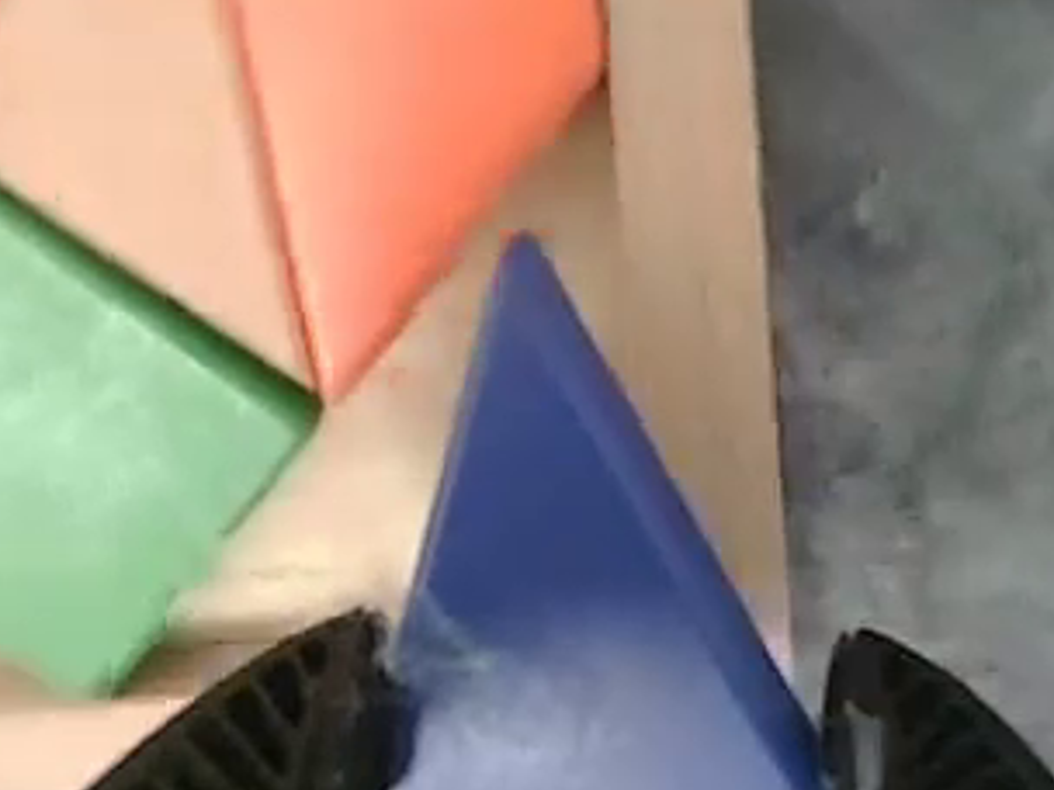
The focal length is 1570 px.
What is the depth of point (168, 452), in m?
0.135
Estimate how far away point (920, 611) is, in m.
0.151
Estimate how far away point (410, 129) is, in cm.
12.3
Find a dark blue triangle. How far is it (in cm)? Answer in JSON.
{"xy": [563, 670], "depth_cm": 11.9}
